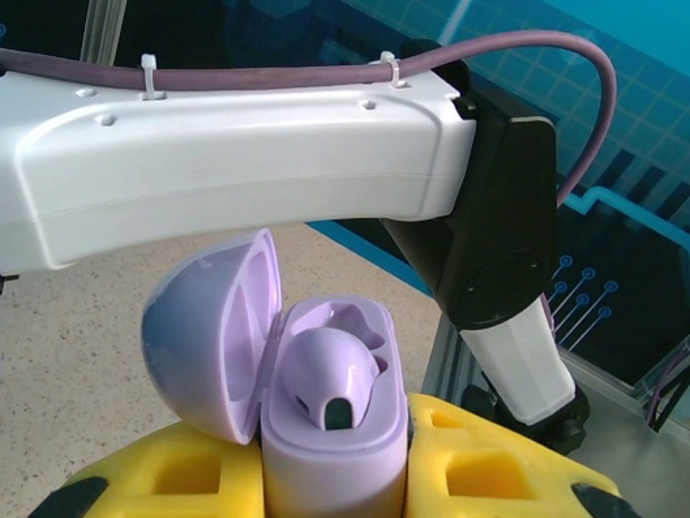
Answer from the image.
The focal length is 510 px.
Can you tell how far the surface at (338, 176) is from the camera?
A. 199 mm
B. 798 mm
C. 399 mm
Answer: A
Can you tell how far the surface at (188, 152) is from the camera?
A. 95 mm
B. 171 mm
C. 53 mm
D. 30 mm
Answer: B
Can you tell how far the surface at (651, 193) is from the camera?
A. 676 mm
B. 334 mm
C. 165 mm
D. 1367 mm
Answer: A
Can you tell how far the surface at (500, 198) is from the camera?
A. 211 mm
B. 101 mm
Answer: A
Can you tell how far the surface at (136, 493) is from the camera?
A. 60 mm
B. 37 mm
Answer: A
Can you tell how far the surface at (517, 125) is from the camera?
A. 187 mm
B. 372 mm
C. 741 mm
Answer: A
